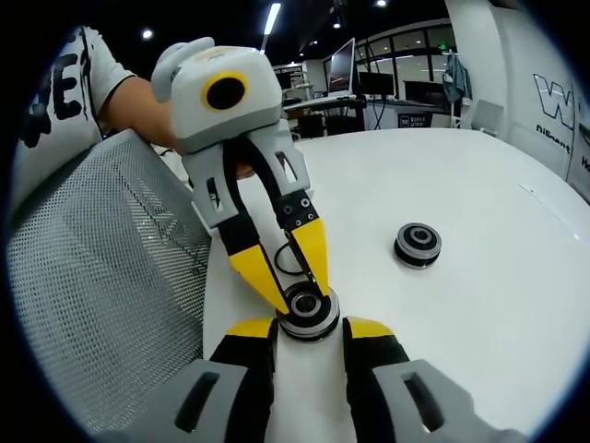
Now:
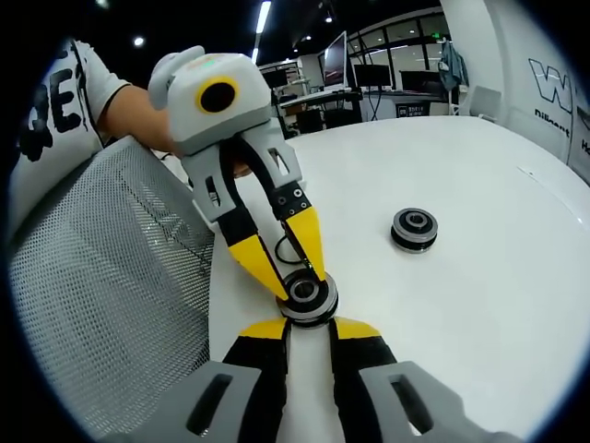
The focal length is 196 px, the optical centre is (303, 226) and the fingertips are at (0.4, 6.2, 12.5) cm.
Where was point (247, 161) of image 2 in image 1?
[252, 163]
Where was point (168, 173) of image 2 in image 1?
[166, 170]
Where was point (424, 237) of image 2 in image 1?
[427, 254]
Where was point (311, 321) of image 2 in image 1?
[312, 336]
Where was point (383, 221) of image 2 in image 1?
[387, 234]
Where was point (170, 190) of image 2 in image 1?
[167, 188]
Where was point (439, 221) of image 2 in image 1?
[442, 237]
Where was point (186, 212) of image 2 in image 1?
[183, 212]
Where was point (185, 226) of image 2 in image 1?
[182, 226]
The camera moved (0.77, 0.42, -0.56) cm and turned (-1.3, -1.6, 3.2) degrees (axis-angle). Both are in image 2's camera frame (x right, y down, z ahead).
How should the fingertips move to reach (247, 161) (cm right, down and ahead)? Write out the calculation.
In image 1: (252, 163)
Lens distortion: small
Without the rotation = (252, 163) rotated by (1.3, 1.6, -3.2) degrees = (254, 161)
Shift in x = 254 − 247 = 7 px, too small to triangulate
Depth by eye ≈ 14.2 cm
Right of the camera ≈ -4.4 cm
Down from the camera ≈ -5.1 cm
Offset = (right, down, depth) − fingertips = (-4.4, -5.1, 14.2) − (0.4, 6.2, 12.5) = (-4.8, -11.3, 1.7) cm
Between the fingers? no
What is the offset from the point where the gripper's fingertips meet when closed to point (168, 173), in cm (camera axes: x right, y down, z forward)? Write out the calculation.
In image 1: (166, 170)
Lens distortion: too large to triangulate
Depth by eye ≈ 21.7 cm
Right of the camera ≈ -18.9 cm
Down from the camera ≈ -7.4 cm
Offset = (right, down, depth) − fingertips = (-18.9, -7.4, 21.7) − (0.4, 6.2, 12.5) = (-19.3, -13.6, 9.2) cm
Between the fingers? no
